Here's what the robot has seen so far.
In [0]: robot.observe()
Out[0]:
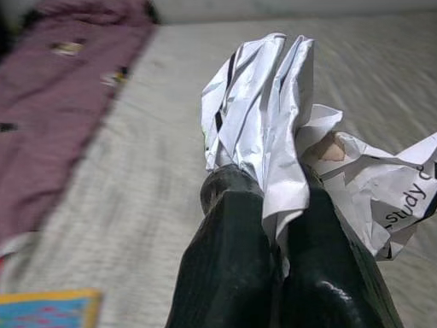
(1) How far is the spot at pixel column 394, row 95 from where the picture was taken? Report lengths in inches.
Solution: 32.5
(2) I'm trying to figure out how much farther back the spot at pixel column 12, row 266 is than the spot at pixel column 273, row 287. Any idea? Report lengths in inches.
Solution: 17.9
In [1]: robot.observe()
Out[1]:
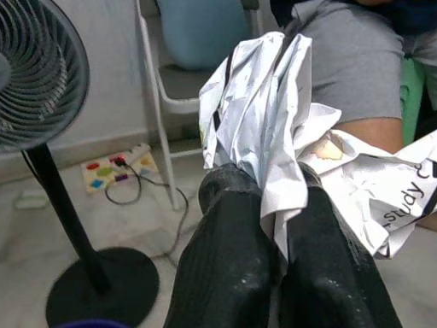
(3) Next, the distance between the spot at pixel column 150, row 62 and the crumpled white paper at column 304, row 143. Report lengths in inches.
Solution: 43.1
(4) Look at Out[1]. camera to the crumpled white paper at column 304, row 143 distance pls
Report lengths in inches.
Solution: 4.0
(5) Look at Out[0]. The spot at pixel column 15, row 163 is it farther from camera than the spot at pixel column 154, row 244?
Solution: Yes
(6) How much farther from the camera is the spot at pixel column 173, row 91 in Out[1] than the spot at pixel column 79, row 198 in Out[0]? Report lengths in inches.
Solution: 16.3
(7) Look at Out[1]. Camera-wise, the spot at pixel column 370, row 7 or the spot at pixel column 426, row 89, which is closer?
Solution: spot at pixel column 370, row 7
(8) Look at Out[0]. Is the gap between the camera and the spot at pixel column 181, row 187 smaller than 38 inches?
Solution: Yes
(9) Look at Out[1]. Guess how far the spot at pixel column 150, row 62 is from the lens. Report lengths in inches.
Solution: 44.2
